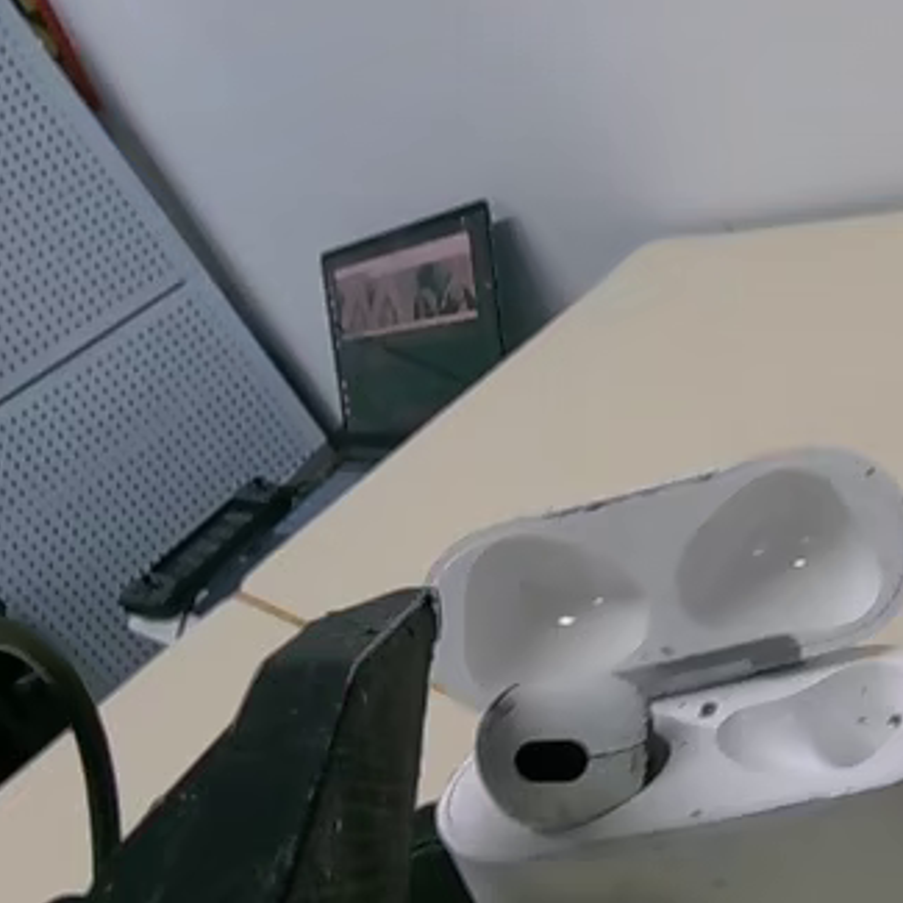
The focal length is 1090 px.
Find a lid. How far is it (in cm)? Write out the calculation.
Position in the image: (748, 568)
Edges: (648, 490), (697, 684)
Size in the image = √((697 − 648)² + (684 − 490)²) = 200 px
Real size ≈ 2.0 cm
Depth = focal length × real size ÷ size in the image = 1090 × 2.0 ÷ 200 = 10.9 cm
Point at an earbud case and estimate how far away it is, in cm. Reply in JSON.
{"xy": [809, 840], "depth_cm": 9.7}
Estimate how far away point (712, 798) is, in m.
0.098
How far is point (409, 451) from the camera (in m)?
0.737
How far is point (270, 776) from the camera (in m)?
0.069
